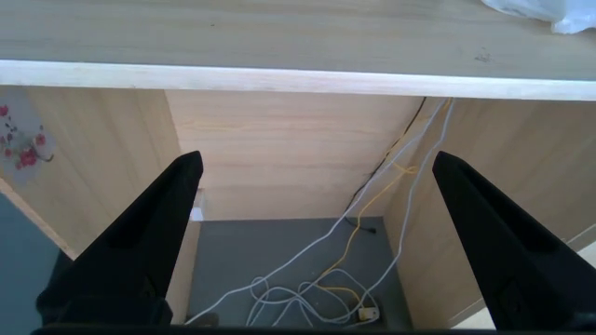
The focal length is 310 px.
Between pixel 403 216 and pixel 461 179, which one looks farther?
pixel 403 216

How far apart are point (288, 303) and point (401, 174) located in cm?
63.1

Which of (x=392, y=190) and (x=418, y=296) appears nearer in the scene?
(x=418, y=296)

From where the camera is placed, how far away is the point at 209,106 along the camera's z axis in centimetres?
86.7

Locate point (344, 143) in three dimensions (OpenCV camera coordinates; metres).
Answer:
(0.145, -0.100, 1.024)

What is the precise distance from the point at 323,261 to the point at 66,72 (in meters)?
1.109

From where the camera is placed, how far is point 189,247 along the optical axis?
1.099 metres

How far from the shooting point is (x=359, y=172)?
3.728ft

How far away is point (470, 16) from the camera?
1.044 ft

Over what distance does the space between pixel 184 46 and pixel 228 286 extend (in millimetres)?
1046

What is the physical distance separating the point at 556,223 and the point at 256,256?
935mm

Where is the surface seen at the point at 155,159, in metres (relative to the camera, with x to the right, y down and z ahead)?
(-0.353, -0.036, 0.753)

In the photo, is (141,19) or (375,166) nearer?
(141,19)

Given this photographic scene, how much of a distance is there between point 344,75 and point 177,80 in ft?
0.425

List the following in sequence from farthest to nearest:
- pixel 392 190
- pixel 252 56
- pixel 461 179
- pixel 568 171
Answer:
pixel 392 190 > pixel 568 171 > pixel 252 56 > pixel 461 179

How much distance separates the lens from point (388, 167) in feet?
3.672

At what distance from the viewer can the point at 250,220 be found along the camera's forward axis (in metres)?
1.304

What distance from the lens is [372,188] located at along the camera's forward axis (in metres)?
1.212

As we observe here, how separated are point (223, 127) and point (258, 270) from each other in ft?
1.879

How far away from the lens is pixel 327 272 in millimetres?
1194

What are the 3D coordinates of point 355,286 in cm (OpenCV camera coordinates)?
(20.8, 42.4, 117.0)

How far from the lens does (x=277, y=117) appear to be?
0.921 meters

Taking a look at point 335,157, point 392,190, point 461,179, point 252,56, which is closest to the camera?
point 461,179
